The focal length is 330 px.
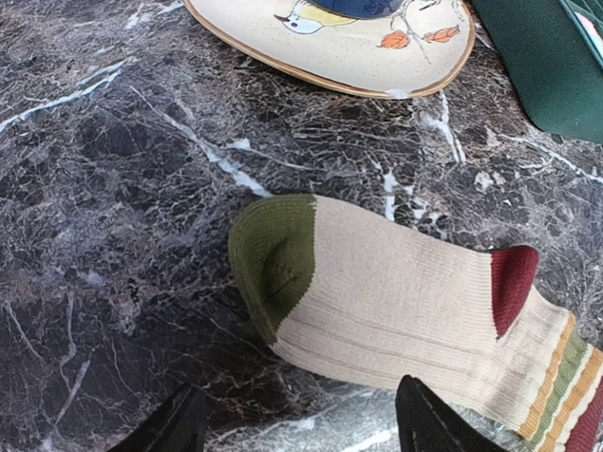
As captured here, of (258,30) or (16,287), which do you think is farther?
(258,30)

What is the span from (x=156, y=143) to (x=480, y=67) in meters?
0.234

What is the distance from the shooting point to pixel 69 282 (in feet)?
0.426

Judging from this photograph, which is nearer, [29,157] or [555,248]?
[29,157]

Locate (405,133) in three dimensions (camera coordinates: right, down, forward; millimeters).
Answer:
(60, -53, 177)

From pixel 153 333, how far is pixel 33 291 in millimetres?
71

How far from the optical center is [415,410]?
0.074m

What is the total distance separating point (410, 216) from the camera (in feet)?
0.542

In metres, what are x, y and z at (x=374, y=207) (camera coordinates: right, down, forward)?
(0.037, -0.009, 0.163)

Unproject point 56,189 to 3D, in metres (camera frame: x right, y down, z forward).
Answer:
(-0.130, -0.019, 0.138)

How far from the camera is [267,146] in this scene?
0.530 ft

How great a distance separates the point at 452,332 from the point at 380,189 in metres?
0.085

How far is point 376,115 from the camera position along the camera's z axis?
0.580 ft

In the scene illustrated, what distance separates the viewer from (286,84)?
173 mm

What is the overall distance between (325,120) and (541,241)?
0.163 meters

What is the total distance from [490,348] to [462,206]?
0.272 feet

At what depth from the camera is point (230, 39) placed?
0.461ft

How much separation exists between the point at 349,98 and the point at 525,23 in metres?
0.159

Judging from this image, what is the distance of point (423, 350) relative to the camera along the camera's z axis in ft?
0.487

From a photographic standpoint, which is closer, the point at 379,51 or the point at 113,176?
the point at 113,176

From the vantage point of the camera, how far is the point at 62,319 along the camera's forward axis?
0.125 meters
